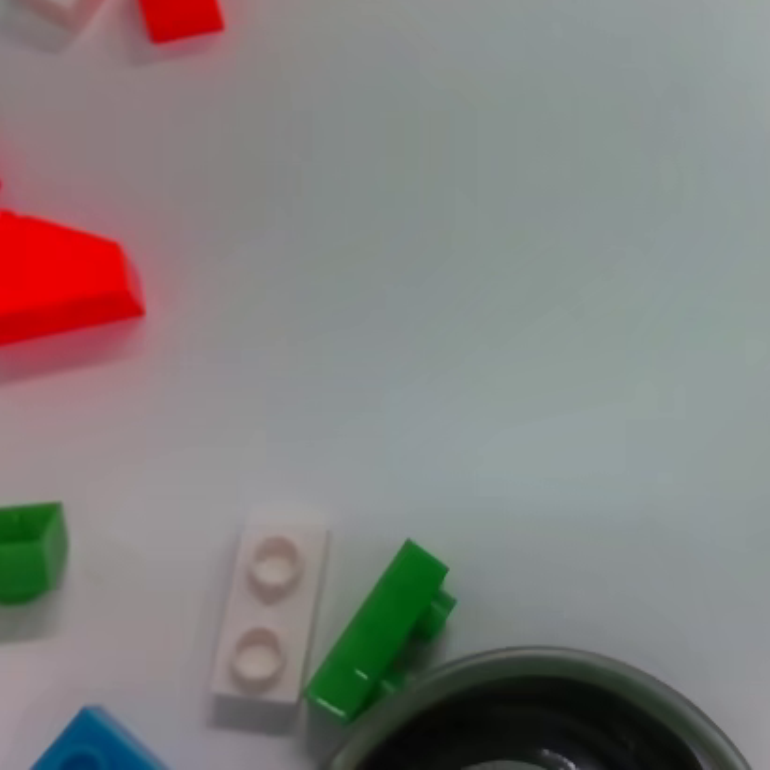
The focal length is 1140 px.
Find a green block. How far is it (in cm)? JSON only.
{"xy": [377, 626], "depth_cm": 20.3}
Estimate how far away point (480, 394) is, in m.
0.228
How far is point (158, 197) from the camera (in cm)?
23.5
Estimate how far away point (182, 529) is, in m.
0.216
